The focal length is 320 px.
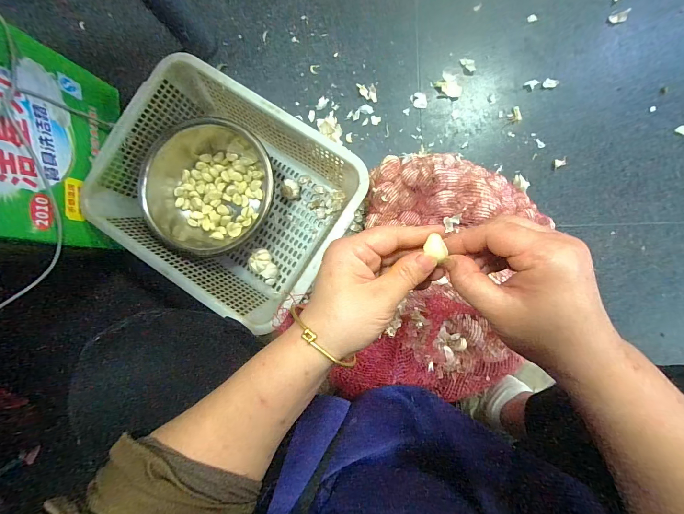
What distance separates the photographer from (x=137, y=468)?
0.709 feet

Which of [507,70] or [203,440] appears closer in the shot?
[203,440]

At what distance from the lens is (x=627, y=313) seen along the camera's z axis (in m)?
0.64

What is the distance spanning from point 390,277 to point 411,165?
0.42 metres

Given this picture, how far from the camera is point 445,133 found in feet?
2.27

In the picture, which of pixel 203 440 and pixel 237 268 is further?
pixel 237 268

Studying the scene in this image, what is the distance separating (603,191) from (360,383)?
62.6 cm

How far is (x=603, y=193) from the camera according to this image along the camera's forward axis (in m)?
0.67

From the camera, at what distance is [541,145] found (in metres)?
0.67

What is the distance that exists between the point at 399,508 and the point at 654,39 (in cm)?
96.8

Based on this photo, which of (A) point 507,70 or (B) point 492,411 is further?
(A) point 507,70

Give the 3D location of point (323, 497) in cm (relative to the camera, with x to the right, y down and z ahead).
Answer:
(-2.0, 25.1, 33.5)

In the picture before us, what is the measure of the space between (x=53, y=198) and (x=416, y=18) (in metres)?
0.81

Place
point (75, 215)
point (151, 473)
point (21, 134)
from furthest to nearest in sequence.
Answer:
point (75, 215) > point (21, 134) > point (151, 473)

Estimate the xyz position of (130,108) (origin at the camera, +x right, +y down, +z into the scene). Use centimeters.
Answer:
(-40.8, -28.7, 62.0)

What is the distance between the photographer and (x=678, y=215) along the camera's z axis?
0.64 meters

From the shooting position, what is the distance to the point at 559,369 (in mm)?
204

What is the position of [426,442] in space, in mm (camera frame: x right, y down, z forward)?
(106, 233, 405)

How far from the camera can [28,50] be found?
569mm

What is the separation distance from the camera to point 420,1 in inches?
27.61

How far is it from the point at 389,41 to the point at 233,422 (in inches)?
30.86

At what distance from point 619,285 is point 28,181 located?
1113mm

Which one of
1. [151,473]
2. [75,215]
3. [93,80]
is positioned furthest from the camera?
[93,80]
